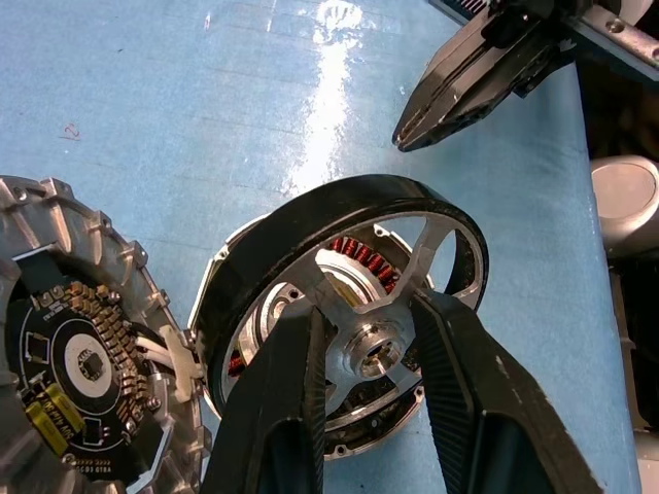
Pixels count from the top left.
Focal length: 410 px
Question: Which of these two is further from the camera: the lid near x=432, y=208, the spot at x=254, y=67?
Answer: The spot at x=254, y=67 is further.

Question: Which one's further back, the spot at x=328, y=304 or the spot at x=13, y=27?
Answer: The spot at x=13, y=27 is the farther one.

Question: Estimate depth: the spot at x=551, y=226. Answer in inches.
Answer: I'd estimate 8.7 in.

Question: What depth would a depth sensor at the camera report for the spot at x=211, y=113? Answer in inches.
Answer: The depth is 8.5 in.

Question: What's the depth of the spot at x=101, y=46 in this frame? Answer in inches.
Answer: Depth: 8.8 in.

